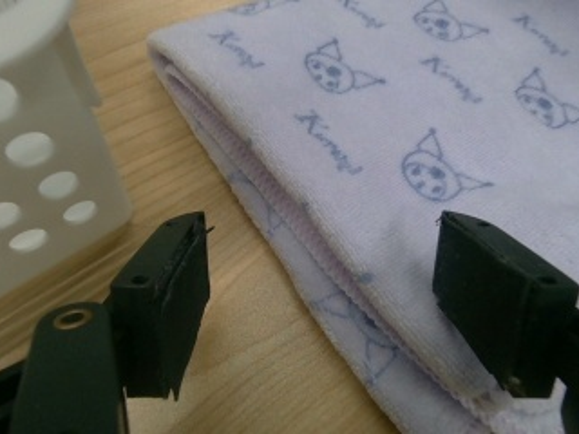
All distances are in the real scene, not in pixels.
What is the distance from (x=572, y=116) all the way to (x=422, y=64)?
5.7cm

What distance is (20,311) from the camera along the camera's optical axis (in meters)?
0.117

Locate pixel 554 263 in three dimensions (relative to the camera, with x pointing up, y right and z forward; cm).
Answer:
(-1.3, 7.2, 10.8)

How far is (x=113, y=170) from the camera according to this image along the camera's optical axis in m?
0.107

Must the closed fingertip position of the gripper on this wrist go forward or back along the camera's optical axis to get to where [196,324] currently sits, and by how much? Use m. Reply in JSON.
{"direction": "back", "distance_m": 0.026}

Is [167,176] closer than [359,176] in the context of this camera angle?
No

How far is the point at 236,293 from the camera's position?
0.413 ft

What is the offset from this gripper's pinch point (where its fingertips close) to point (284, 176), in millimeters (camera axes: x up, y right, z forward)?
(18, -9, -1)

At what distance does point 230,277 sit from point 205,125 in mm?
57

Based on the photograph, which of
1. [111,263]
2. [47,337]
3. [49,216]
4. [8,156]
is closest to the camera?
[47,337]

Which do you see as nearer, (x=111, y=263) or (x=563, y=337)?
(x=563, y=337)

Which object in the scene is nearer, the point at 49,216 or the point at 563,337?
the point at 563,337

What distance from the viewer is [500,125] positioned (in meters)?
0.137

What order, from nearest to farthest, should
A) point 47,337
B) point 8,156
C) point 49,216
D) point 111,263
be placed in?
point 47,337 < point 8,156 < point 49,216 < point 111,263

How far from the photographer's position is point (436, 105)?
13.8 cm

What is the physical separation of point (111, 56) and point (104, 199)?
0.089m

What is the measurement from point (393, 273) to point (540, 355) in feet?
0.129

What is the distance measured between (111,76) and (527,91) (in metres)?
0.166

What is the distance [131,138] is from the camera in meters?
0.150

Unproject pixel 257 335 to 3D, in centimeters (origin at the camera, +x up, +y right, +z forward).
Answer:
(-3.7, -1.0, 12.0)

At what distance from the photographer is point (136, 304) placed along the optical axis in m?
0.066

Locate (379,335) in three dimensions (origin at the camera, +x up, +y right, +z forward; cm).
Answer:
(-3.4, 2.5, 11.3)

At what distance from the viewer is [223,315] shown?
12.2 cm

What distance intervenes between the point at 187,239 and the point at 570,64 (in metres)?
0.165

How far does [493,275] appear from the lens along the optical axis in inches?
2.90

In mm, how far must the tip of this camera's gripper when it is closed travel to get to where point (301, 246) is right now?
12

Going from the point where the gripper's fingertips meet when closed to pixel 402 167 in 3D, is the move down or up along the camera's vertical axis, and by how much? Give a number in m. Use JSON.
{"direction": "up", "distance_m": 0.022}
